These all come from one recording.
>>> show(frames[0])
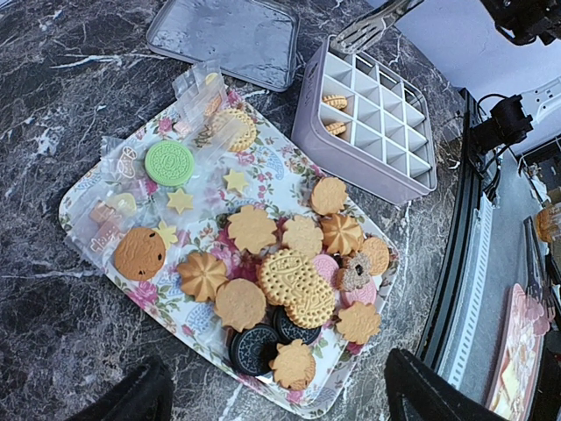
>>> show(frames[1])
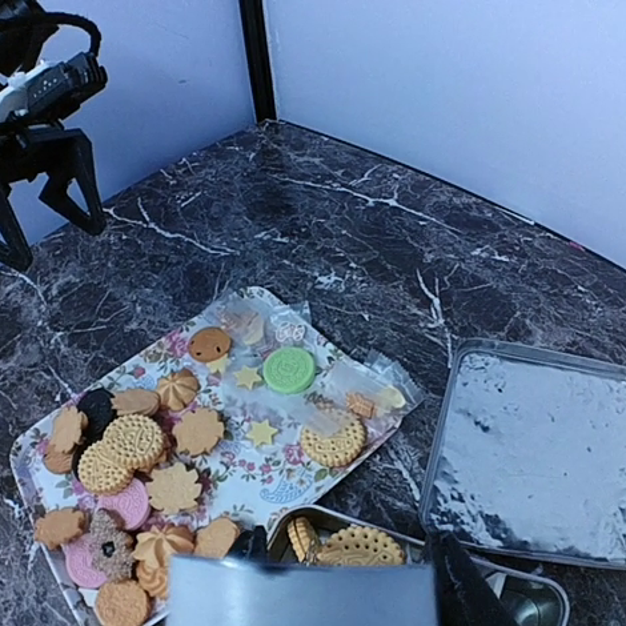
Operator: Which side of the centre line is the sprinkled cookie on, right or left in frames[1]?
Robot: left
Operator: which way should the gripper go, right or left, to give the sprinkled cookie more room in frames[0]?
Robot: right
